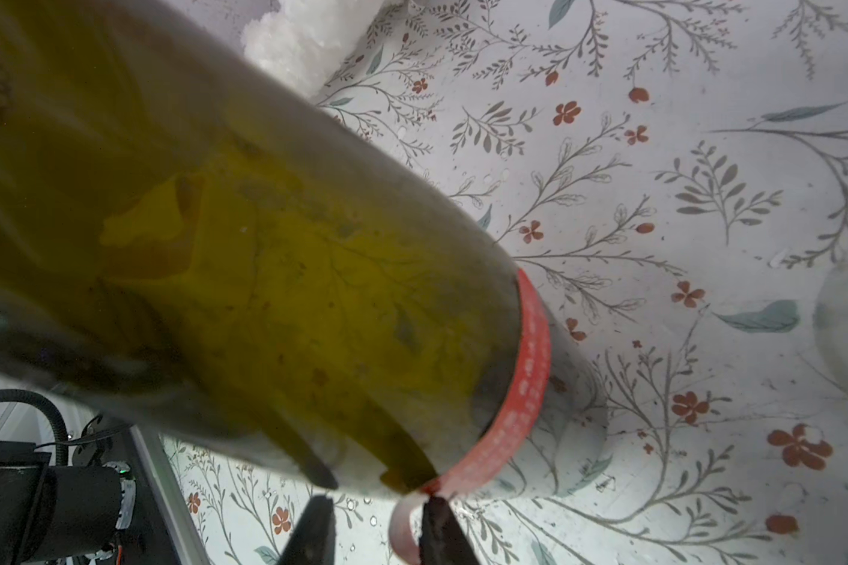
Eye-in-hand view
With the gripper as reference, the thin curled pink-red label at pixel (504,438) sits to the right.
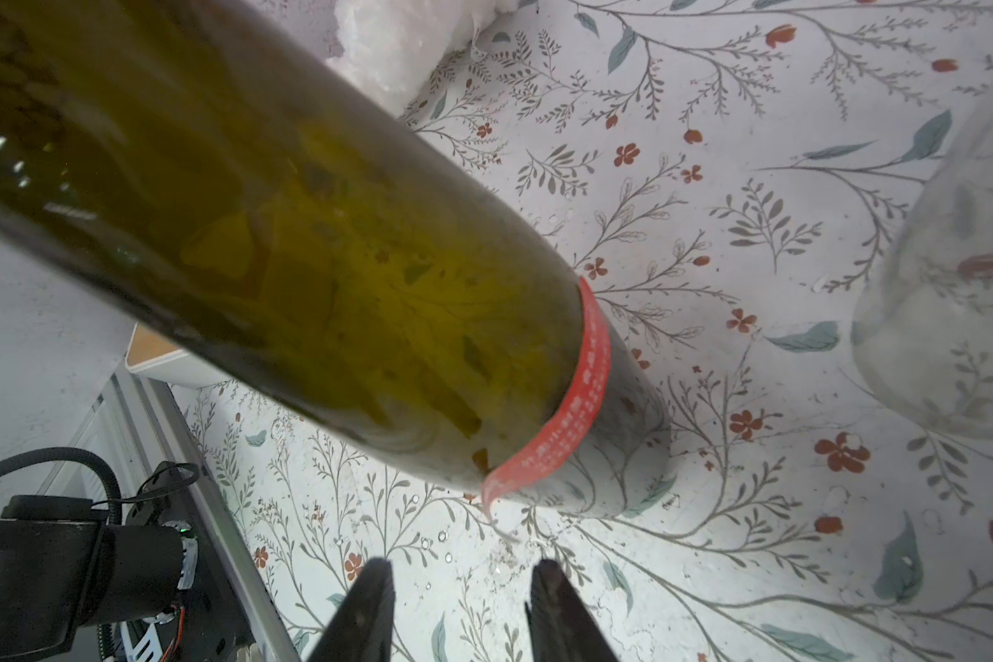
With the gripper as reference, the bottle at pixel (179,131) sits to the left.
